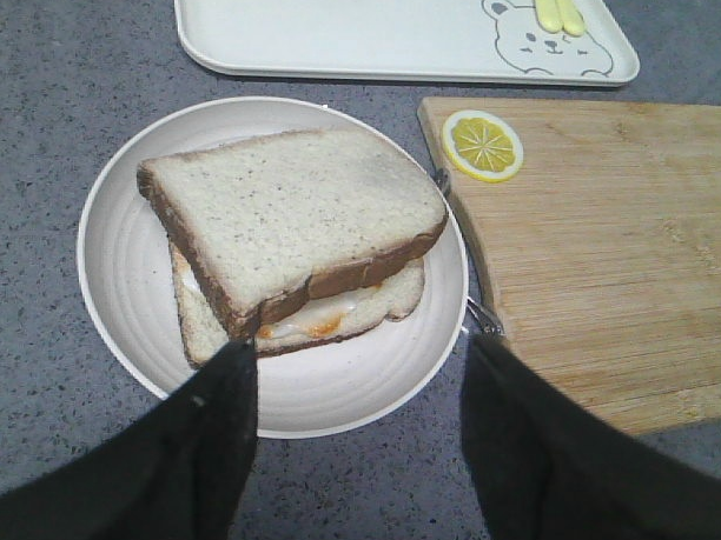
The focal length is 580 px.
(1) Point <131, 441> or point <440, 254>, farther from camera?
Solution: Point <440, 254>.
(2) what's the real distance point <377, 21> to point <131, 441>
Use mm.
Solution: 421 millimetres.
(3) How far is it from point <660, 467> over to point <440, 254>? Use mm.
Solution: 262 millimetres.
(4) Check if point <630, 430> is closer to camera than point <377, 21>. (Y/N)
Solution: Y.
